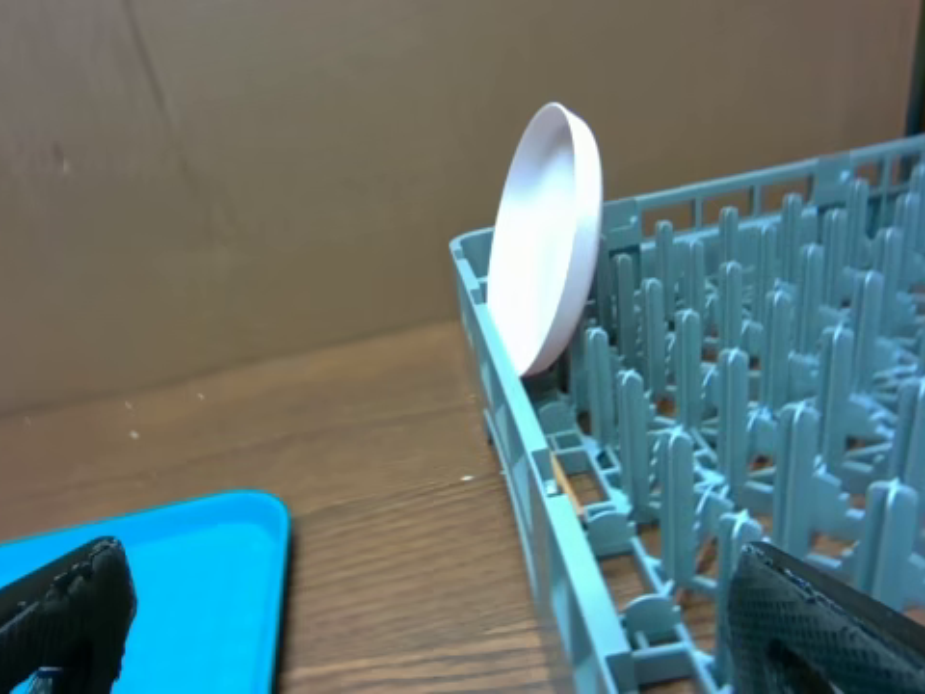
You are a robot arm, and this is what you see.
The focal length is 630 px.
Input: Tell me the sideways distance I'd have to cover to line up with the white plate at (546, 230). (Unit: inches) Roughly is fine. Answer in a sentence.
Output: Taken left-right from the claw, the white plate is located 3 inches to the right.
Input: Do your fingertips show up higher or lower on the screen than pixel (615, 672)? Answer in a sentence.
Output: In the camera image, the fingertips appear higher than pixel (615, 672).
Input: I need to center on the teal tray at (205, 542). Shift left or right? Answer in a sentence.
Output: For alignment with the teal tray, the direction of travel is left.
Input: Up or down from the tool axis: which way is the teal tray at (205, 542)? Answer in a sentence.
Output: In the gripper's frame, the vertical direction toward the teal tray at (205, 542) is down.
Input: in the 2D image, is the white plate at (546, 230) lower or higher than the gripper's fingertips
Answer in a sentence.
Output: In the 2D image, the white plate at (546, 230) appears higher than the gripper's fingertips.
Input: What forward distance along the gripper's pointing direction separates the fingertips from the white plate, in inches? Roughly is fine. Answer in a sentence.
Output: The fingertips would draw level with the white plate after a forward move of 15 inches.
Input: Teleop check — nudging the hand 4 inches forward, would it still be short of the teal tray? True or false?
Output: true
